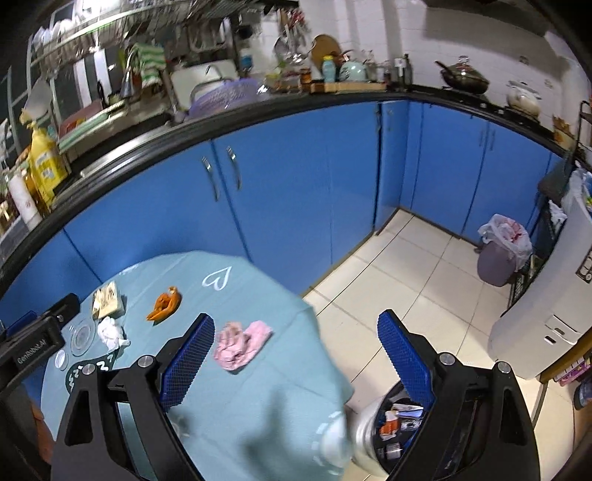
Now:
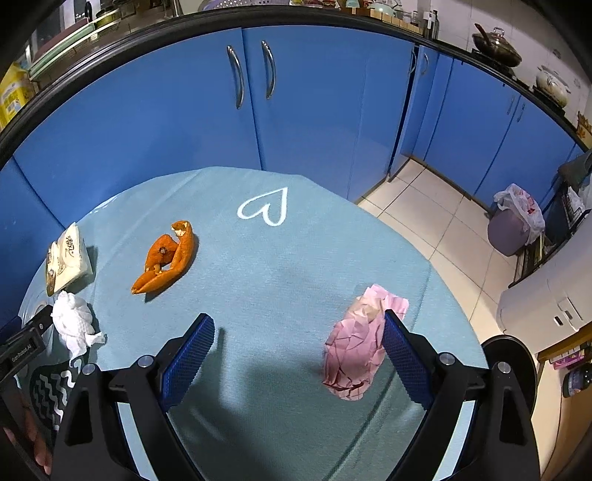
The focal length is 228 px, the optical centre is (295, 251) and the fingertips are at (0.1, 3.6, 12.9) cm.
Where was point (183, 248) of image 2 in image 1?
[173, 300]
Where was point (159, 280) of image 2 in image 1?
[161, 314]
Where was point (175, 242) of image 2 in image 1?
[169, 296]
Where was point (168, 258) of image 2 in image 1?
[166, 304]
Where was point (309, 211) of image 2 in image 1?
[239, 280]
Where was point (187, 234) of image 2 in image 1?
[175, 293]
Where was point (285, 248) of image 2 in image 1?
[222, 302]
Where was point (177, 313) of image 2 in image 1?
[169, 332]
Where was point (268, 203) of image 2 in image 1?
[219, 277]
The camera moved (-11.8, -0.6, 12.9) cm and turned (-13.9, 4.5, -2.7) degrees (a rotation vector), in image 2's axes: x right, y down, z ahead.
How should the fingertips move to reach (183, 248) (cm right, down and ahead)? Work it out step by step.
Same point in image 1: (173, 300)
Lens distortion: too large to triangulate
Depth by eye: about 15.1 cm
Right of the camera: about -8.1 cm
Down from the camera: about -0.2 cm
Offset = (right, down, depth) - fingertips = (-8.1, -0.2, 15.1) - (0.1, 3.6, 12.9) = (-8.2, -3.8, 2.2) cm
If I closed now, would that point be between the fingertips? no
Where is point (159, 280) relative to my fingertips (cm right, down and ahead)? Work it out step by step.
Same point in image 1: (161, 314)
Lens distortion: too large to triangulate
Depth by eye: about 14.0 cm
Right of the camera: about -9.6 cm
Down from the camera: about 2.0 cm
Offset = (right, down, depth) - fingertips = (-9.6, 2.0, 14.0) - (0.1, 3.6, 12.9) = (-9.7, -1.6, 1.1) cm
If I closed now, would that point be between the fingertips? no
